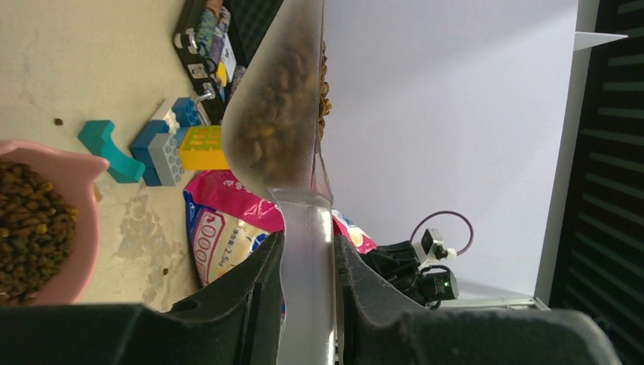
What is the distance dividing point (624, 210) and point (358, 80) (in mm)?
2466

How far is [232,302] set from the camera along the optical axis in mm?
76

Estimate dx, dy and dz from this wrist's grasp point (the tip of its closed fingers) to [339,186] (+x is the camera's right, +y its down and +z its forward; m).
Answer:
(0.047, -0.021, 0.868)

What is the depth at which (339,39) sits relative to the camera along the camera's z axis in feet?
2.949

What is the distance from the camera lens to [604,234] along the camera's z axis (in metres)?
2.387

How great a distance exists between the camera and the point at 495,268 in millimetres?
1086

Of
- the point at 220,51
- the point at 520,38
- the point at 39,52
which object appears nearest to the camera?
the point at 39,52

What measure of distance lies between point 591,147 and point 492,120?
92.63 inches

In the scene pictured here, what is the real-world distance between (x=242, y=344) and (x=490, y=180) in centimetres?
107.1

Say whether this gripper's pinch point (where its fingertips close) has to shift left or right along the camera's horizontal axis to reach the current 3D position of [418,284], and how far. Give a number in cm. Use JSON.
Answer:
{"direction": "right", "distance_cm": 19.5}

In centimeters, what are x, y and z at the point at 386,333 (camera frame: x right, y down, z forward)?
(0.7, 1.9, 4.1)

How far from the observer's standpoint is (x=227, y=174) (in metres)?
0.584

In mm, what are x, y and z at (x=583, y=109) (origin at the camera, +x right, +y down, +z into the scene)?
(2148, -632, 2700)

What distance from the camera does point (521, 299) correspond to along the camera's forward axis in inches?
43.43

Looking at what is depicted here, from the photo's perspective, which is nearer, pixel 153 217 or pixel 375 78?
pixel 153 217

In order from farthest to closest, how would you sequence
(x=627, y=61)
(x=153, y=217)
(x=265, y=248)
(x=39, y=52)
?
(x=627, y=61) → (x=153, y=217) → (x=39, y=52) → (x=265, y=248)

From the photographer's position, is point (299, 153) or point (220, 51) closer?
point (299, 153)

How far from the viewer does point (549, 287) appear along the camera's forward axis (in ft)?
9.205

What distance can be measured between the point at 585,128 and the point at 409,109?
8.478 feet

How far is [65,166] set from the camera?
23.7 cm

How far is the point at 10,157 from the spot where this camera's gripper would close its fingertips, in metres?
0.209

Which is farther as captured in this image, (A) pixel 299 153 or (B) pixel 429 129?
(B) pixel 429 129

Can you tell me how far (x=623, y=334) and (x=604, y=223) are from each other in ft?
2.485

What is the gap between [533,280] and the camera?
1098 millimetres

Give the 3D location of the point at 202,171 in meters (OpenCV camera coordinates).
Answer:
(-0.232, -0.026, 0.604)

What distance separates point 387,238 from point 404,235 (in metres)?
0.055

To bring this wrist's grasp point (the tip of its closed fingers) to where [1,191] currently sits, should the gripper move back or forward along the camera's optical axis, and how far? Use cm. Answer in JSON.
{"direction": "forward", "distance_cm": 5.7}
